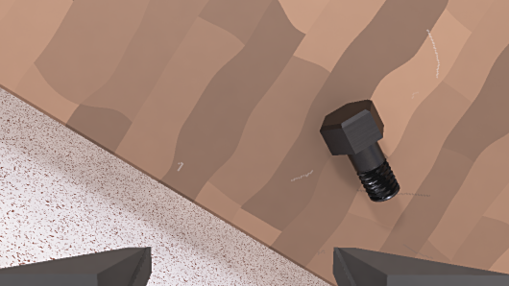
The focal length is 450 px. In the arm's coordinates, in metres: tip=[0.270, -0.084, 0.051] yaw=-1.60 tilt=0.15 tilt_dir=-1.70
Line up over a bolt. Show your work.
Bolt: pixel (361, 146)
Where the gripper would land: (218, 181)
Gap right in the picture ≈ 0.061 m
Gap up in the picture ≈ 0.022 m
Picture right, in the arm's axes = (cos(yaw), sin(yaw)) = (cos(-1.60), sin(-1.60)) = (-0.029, -1.000)
Picture up, in the arm's axes = (-sin(yaw), cos(yaw)) = (1.000, -0.029)
Move = gap right × picture right + gap up × picture up = 0.061 × (-0.029, -1.000) + 0.022 × (1.000, -0.029) = (0.020, -0.062) m
Goal = tip + move = (0.270, -0.084) + (0.020, -0.062) = (0.290, -0.146) m
Distance to move = √(0.020² + (-0.062)²) = 0.065 m
Already lined up (within 0.02 m)? 0.065 ≥ 0.02, so no
